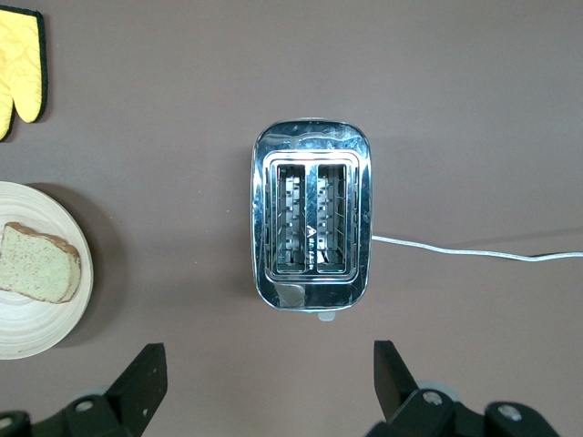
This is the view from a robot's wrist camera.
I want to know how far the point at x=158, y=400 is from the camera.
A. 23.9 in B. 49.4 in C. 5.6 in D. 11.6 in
C

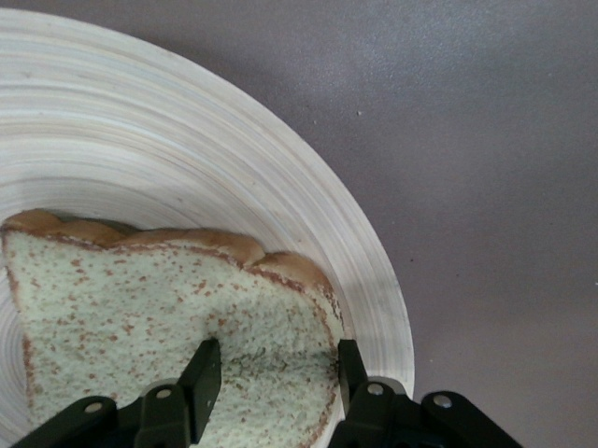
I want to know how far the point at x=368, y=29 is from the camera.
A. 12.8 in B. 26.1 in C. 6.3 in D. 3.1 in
C

